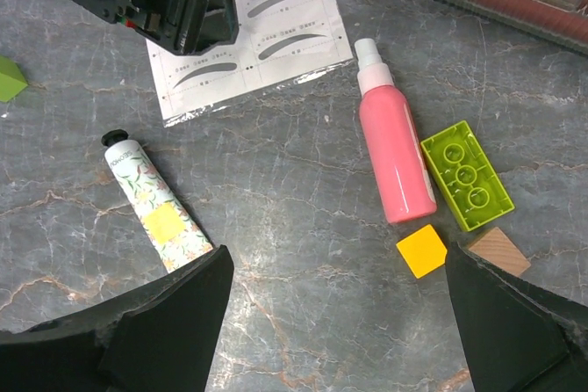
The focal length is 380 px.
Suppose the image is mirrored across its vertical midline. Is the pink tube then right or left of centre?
left
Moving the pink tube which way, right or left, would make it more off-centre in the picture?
right
